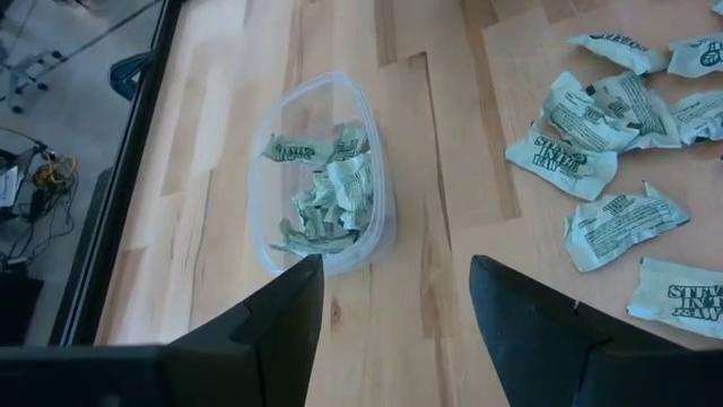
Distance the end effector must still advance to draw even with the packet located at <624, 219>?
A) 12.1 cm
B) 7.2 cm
B)
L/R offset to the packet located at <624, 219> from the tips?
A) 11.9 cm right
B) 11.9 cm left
A)
